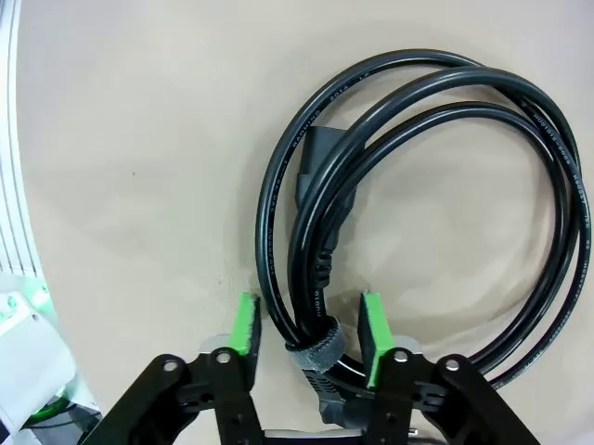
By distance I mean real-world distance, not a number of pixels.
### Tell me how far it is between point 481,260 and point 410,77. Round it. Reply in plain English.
Looks like 9 centimetres.

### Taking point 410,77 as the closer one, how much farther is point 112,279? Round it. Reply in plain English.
Close to 4 centimetres.

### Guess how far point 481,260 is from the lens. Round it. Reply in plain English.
14 centimetres.

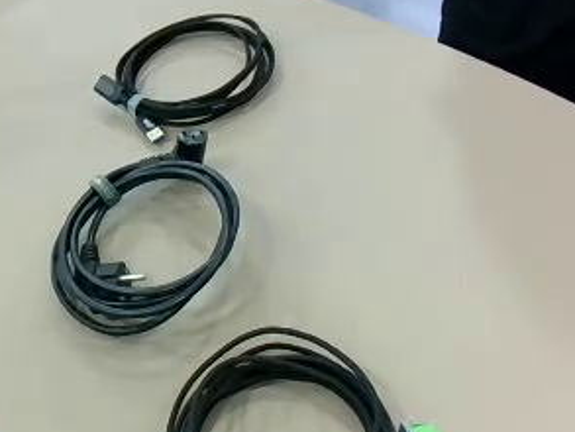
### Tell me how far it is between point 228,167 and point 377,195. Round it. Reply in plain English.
Looks like 12 centimetres.

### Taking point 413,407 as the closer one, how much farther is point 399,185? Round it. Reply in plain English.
Close to 11 centimetres.

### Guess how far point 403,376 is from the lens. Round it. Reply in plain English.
44 centimetres.

